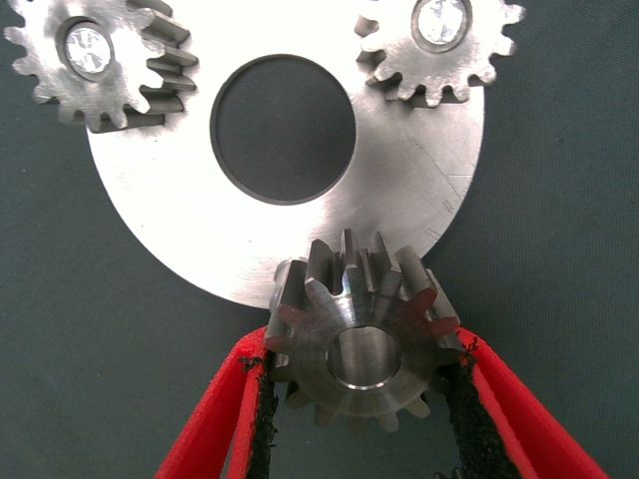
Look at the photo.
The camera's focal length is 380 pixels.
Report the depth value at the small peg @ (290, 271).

It's 8.9 centimetres away.

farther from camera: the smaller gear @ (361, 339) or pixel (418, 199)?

Pixel (418, 199), by depth.

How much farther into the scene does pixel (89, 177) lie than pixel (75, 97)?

By about 4.2 centimetres.

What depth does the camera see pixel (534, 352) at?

I'd estimate 16.6 centimetres.

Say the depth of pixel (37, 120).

Depth: 13.8 centimetres.

